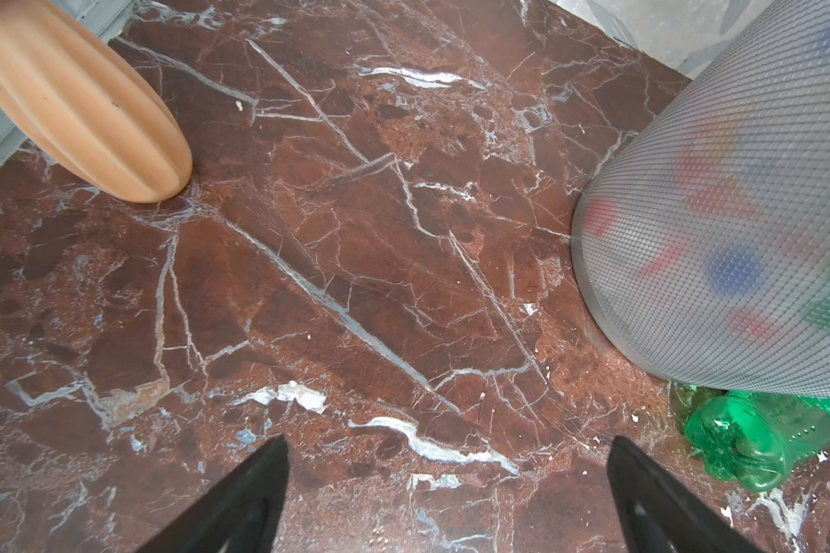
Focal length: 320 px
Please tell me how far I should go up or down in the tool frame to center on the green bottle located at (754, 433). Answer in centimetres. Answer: The up/down move of the end effector in its own frame that lines it up with the green bottle located at (754, 433) is 11.5 cm down.
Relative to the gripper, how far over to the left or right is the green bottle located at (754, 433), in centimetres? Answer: The sideways correction needed to align the end effector with the green bottle located at (754, 433) is 22.5 cm to the right.
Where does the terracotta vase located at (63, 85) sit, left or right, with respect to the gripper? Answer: To grasp the terracotta vase located at (63, 85), the jaws have to slide left.
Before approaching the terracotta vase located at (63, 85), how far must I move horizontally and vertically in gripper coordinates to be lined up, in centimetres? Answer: The in-plane displacement from the gripper axis to the terracotta vase located at (63, 85) amounts to 16.6 cm to the left and 9.3 cm up.
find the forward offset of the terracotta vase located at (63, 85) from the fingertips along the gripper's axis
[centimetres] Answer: The approach depth from the fingertips to the terracotta vase located at (63, 85) is about 10.1 cm.
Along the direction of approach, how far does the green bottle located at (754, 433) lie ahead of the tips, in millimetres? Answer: The approach-axis offset between the TCP and the green bottle located at (754, 433) is 97 mm.
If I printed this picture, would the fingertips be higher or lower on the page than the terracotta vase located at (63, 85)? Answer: In the picture, the fingertips appear lower than the terracotta vase located at (63, 85).
